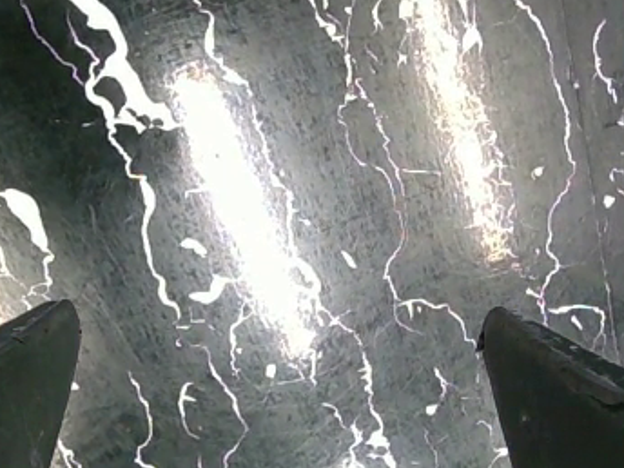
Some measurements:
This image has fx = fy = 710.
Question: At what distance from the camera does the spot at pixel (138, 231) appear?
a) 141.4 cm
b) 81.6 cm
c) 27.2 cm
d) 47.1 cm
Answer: c)

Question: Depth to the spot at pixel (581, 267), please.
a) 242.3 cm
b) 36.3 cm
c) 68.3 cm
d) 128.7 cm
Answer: b)

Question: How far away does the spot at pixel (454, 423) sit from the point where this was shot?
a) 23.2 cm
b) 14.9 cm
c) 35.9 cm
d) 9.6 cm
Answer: c)

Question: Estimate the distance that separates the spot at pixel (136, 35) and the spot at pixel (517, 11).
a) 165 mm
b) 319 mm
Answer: a)

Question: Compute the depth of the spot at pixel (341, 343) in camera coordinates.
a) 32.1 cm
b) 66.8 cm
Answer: a)

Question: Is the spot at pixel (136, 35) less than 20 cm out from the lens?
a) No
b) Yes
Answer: a)

